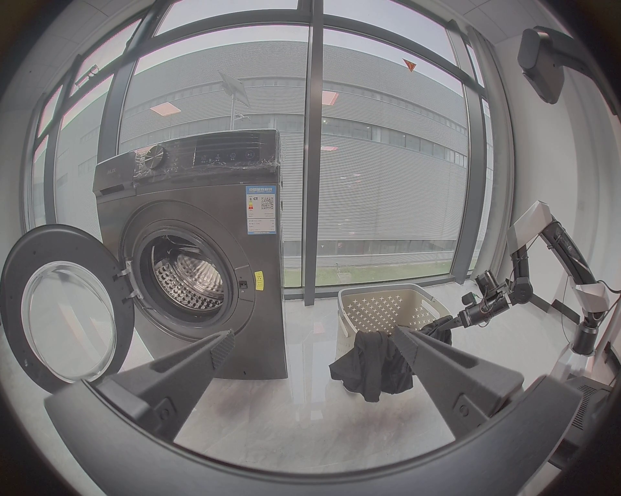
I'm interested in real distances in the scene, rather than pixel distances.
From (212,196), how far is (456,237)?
1.895 meters

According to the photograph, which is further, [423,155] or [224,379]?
[423,155]

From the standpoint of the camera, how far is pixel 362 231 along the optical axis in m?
1.152

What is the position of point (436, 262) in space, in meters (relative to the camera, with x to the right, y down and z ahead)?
(1.188, 0.136, 1.351)

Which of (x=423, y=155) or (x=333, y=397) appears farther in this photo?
(x=423, y=155)

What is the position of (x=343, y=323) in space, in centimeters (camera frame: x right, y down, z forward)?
(10.9, 25.0, 51.9)

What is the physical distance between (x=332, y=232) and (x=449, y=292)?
1.194m

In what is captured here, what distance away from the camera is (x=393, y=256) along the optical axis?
1256 millimetres

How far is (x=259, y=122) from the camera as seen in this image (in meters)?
0.846

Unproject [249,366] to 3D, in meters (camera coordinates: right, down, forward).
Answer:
(-0.225, 0.438, 0.520)

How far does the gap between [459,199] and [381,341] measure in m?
1.581

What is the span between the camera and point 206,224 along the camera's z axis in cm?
36.3

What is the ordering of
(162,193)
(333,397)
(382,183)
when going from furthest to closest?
(382,183)
(333,397)
(162,193)

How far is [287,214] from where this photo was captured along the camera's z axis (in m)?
1.026

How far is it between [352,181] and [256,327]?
983 millimetres

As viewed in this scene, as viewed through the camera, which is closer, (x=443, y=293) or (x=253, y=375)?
(x=253, y=375)

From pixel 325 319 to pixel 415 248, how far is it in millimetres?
945

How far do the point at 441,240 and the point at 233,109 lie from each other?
1.910 metres

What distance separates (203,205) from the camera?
0.342 metres

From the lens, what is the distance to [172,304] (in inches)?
18.38

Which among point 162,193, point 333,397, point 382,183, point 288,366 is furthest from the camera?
point 382,183

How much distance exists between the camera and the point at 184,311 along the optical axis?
1.583 ft

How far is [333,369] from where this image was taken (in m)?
0.438
